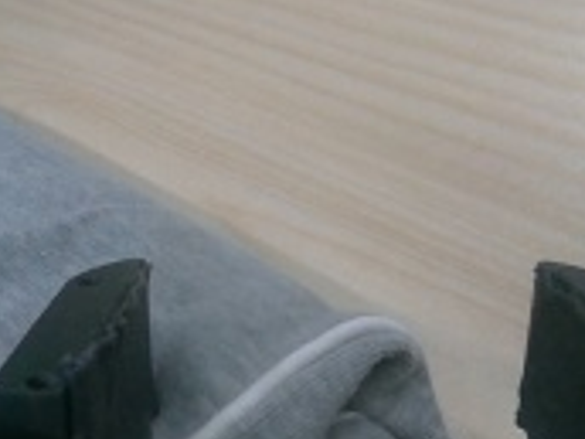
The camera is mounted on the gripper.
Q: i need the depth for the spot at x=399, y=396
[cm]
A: 10.0 centimeters
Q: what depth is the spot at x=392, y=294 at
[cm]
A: 15.6 centimeters
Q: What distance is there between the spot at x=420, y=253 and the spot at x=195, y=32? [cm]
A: 9.9 centimeters
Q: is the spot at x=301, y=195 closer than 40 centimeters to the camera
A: Yes
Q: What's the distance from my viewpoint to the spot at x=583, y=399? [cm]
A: 8.5 centimeters
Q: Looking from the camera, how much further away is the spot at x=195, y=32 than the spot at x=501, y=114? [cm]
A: 3.5 centimeters
